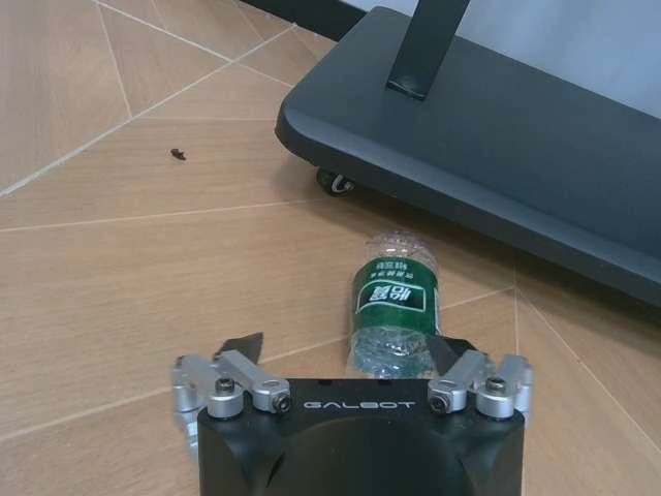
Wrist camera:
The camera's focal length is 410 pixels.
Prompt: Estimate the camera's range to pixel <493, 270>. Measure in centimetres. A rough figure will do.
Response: Its depth is about 38 cm.

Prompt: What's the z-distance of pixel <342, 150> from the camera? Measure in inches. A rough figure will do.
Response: That's 12 in.

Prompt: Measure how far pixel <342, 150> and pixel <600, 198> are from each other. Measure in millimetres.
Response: approx 241 mm

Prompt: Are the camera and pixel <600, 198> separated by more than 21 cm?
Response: Yes

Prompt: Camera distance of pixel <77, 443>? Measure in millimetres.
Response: Around 198 mm.

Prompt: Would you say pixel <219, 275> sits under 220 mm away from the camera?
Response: No

